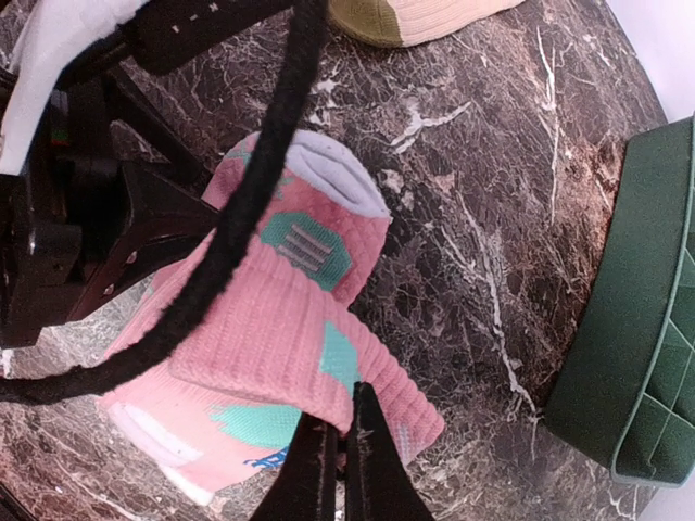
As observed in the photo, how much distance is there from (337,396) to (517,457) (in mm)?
263

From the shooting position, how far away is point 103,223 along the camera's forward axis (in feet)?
0.302

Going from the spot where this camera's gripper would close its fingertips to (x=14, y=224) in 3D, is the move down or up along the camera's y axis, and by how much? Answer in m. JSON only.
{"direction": "up", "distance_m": 0.039}

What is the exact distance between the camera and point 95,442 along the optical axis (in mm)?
169

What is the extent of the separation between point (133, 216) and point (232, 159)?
3.66 inches

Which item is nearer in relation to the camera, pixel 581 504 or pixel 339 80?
pixel 339 80

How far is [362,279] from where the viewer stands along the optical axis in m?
0.182

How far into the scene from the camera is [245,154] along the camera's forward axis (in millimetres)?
175

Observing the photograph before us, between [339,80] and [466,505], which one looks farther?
[466,505]

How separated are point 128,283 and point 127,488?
0.146 metres

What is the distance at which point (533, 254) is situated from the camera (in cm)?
23.9

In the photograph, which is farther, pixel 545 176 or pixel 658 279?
pixel 545 176

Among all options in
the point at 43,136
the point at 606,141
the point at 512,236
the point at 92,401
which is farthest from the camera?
the point at 606,141

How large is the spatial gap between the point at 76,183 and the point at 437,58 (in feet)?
0.730

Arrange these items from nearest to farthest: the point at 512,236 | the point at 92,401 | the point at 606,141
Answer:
the point at 92,401 → the point at 512,236 → the point at 606,141

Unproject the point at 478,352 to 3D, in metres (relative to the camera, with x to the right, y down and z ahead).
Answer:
(0.093, 0.060, 0.229)

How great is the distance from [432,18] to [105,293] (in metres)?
0.245

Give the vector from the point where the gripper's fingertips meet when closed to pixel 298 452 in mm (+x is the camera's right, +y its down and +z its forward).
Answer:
(-7, 0, -27)

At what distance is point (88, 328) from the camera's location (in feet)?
0.552

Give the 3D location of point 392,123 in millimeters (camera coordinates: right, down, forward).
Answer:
(33, -82, 208)

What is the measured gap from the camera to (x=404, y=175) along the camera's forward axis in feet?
0.692

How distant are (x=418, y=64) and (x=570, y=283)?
7.77 inches

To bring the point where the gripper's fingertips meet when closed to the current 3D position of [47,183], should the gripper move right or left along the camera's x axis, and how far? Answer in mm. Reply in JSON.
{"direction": "left", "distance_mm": 68}

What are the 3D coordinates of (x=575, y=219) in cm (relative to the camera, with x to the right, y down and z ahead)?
(18.7, -3.3, 25.0)

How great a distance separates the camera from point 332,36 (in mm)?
197

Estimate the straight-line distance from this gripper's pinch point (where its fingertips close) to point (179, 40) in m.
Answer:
0.091

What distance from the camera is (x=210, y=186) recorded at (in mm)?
173
